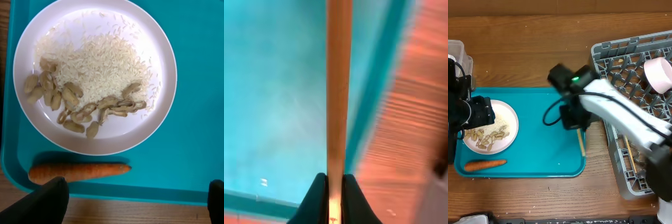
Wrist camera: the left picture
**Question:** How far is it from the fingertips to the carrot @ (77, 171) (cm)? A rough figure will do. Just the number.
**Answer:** 19

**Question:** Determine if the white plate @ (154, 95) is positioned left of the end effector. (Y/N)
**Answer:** N

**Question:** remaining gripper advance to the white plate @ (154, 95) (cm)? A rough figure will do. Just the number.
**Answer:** 18

